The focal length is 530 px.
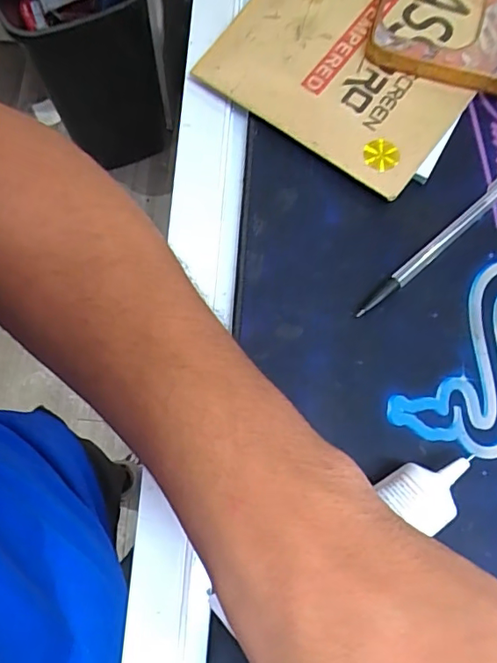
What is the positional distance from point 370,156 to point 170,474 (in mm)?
221

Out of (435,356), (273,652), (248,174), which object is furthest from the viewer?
(248,174)

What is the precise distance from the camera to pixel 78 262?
0.19 m

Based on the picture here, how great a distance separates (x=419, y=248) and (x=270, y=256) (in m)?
0.08

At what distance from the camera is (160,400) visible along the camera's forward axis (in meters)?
0.16

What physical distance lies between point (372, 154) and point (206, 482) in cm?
22.3

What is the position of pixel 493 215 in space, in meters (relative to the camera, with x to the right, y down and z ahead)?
(0.132, -0.061, 0.300)

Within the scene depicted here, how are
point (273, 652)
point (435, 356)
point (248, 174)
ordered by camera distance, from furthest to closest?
point (248, 174)
point (435, 356)
point (273, 652)

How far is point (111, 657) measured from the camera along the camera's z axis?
0.28m

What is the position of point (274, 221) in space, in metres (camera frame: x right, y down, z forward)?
(0.013, -0.058, 0.296)

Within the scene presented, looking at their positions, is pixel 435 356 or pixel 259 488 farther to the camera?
pixel 435 356

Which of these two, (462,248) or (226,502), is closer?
(226,502)

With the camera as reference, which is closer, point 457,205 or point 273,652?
point 273,652

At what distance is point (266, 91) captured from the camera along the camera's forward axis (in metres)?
0.31

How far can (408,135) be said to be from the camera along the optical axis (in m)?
0.30

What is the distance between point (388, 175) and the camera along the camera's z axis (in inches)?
11.70

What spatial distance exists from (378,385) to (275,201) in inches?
4.49

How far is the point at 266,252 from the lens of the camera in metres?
0.29

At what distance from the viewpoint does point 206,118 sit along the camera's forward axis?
1.032 ft

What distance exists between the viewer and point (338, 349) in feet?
0.91

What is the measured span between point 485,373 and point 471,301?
0.125 feet

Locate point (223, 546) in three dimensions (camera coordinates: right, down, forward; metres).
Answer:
(-0.007, 0.057, 0.136)

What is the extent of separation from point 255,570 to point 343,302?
0.577 feet
